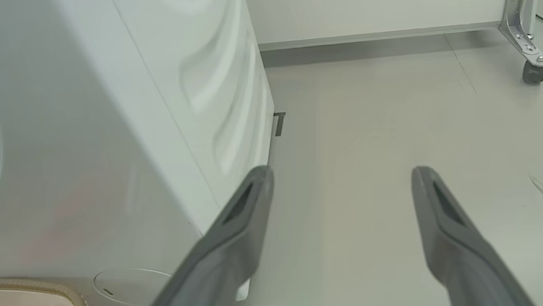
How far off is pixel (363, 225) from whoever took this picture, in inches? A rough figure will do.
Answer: 22 in
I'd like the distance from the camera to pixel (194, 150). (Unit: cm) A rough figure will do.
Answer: 38 cm
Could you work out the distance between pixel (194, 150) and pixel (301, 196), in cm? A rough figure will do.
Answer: 29 cm
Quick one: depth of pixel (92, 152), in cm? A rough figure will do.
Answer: 30 cm
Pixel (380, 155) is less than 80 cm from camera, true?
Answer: yes
